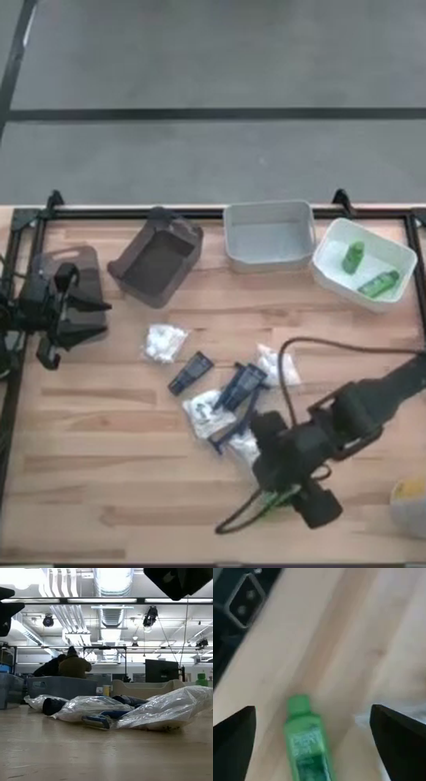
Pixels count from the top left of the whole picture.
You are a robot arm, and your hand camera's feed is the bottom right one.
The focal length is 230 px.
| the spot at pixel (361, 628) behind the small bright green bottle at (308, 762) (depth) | 0.049 m. |
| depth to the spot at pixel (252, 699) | 0.231 m. |
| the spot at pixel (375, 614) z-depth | 0.242 m. |
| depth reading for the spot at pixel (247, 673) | 0.237 m. |
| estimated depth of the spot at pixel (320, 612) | 0.246 m. |
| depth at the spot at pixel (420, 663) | 0.230 m. |
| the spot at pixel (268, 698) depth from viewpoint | 0.230 m. |
